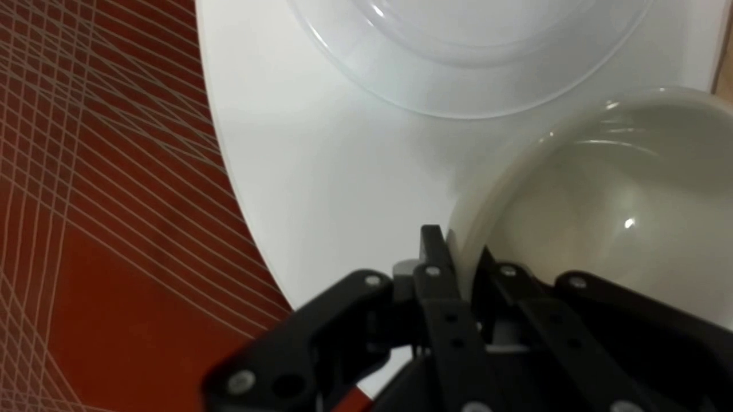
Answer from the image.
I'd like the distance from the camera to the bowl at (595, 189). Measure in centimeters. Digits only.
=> 19.7
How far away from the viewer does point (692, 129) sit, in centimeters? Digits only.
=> 15.0
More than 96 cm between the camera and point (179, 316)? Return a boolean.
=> false
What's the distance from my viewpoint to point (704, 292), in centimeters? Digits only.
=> 18.3
